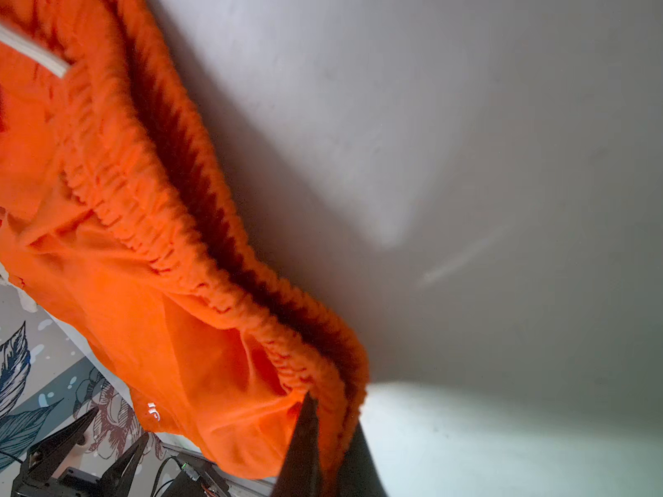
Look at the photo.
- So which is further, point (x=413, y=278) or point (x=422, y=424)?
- That would be point (x=422, y=424).
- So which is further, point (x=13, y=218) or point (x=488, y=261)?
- That would be point (x=13, y=218).
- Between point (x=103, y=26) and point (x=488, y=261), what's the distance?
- About 10.0 cm, straight-line.
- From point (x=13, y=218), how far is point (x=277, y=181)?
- ~26.6 cm
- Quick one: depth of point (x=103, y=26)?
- Around 6.4 cm.
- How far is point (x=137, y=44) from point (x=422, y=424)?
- I get 13.3 cm.
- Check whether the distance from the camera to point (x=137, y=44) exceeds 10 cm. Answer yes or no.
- no
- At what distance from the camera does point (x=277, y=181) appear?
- Roughly 7.3 cm from the viewpoint.
